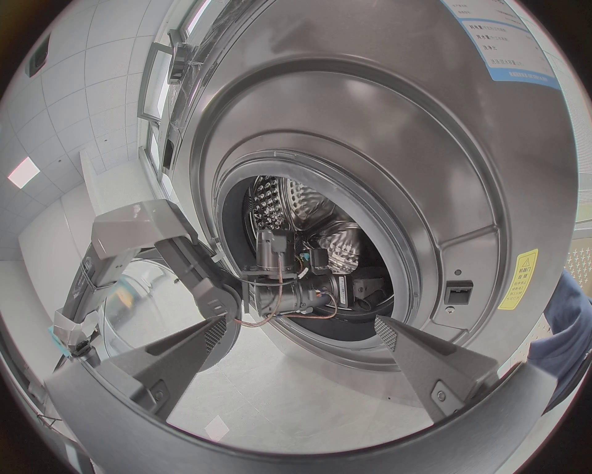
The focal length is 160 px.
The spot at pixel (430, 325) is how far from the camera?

Its depth is about 11.4 cm.

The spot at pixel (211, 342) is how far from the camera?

Its depth is about 7.4 cm.

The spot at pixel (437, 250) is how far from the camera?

Its depth is about 8.8 cm.

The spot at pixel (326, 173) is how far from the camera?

Its depth is about 10.8 cm.

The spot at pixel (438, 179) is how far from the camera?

Its depth is about 6.9 cm.

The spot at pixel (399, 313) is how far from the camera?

Its depth is about 12.8 cm.

